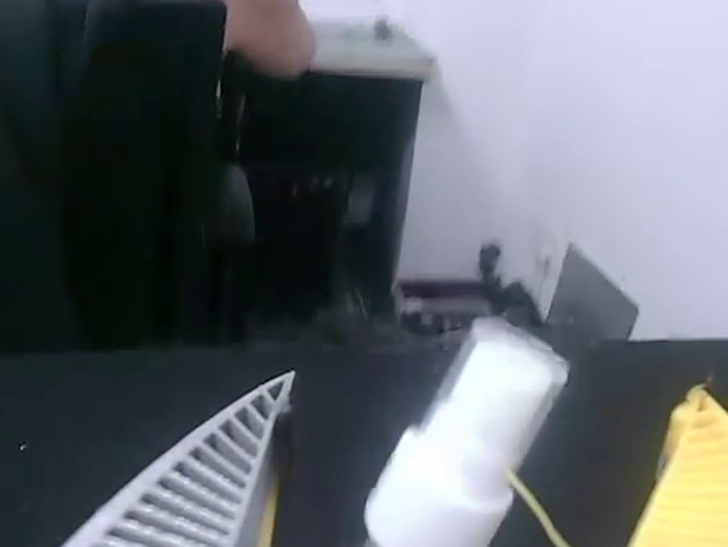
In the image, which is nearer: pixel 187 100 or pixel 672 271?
pixel 187 100

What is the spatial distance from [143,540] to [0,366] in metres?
0.292

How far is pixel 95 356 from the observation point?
0.349 metres

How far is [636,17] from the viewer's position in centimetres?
104.5

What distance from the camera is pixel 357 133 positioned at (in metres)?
1.474

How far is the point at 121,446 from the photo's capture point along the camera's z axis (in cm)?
29.4

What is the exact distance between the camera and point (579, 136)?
122.2cm

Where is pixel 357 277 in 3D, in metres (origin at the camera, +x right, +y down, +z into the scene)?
(-0.017, 0.009, 1.684)

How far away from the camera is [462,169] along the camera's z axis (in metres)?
1.535

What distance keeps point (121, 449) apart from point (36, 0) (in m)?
0.264

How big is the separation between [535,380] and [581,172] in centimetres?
119.3

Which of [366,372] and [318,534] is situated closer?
[318,534]

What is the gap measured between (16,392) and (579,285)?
1093 mm

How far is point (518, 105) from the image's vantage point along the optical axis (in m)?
1.428

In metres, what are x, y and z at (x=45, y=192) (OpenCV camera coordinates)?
(-0.217, -0.055, 0.451)

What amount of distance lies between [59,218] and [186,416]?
23.0 cm

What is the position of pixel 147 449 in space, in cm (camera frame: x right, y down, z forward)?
(-9.6, 7.9, 29.4)

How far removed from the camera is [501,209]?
1.564m

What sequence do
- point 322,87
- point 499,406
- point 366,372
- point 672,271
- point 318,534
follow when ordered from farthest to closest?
point 322,87, point 672,271, point 366,372, point 318,534, point 499,406

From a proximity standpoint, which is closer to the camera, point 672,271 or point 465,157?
point 672,271

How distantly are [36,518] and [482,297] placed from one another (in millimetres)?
1466

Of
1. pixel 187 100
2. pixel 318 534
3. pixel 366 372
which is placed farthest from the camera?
pixel 187 100

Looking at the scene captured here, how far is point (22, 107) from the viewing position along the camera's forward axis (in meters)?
0.407
